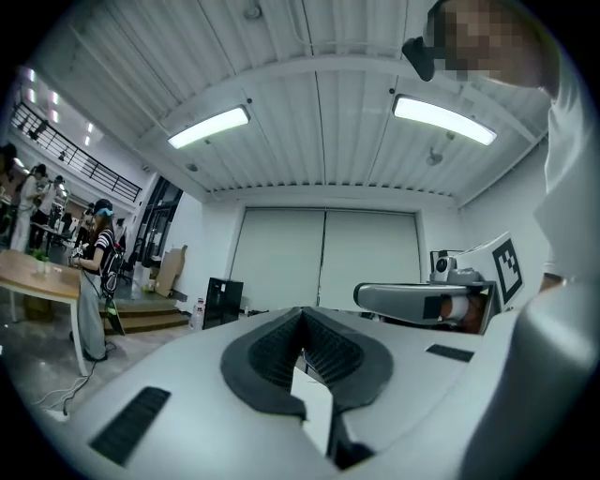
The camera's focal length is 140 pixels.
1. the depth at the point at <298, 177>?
approximately 241.9 cm
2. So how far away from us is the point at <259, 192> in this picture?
approximately 279.4 cm
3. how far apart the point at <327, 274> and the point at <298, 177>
approximately 179.3 cm
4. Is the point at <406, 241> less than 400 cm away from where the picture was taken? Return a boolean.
true
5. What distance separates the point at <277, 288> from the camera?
approximately 247.4 cm
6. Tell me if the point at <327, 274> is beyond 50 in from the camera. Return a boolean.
true
